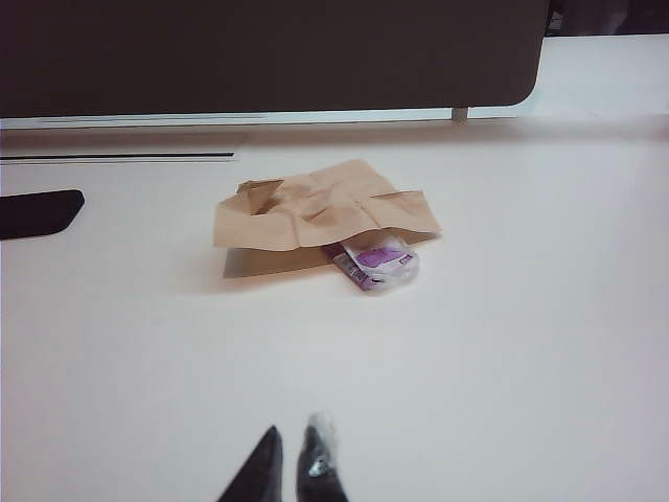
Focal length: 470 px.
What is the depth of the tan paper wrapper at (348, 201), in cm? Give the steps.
Actual size: about 19.3 cm
Edge pixels: (215, 218), (422, 192)
Size in pixels = sqrt((422 - 215)^2 + (218 - 192)^2) = 209 px
Depth = focal length * actual size / size in pixels = 470 * 19.3 / 209 = 43.4 cm
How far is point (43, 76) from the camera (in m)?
0.71
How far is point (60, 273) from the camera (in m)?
0.41
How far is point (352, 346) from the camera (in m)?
0.32
